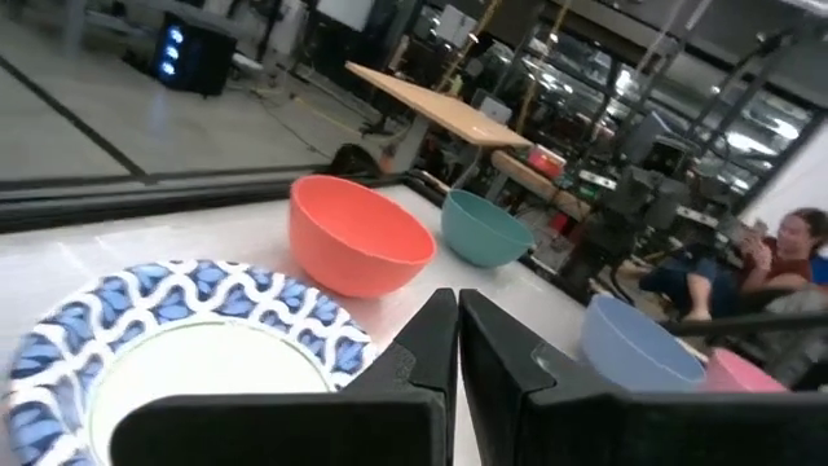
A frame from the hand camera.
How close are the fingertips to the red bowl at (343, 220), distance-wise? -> 38.9 centimetres
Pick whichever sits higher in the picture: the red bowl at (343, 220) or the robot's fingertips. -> The red bowl at (343, 220)
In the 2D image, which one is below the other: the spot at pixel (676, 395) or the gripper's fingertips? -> The spot at pixel (676, 395)
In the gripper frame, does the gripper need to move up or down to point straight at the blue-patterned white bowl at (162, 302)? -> Down
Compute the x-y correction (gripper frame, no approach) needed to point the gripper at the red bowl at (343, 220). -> Left by 9.7 centimetres, then down by 9.2 centimetres
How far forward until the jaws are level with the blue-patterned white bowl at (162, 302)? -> 13.5 centimetres
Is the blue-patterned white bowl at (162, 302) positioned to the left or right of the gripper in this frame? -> Left
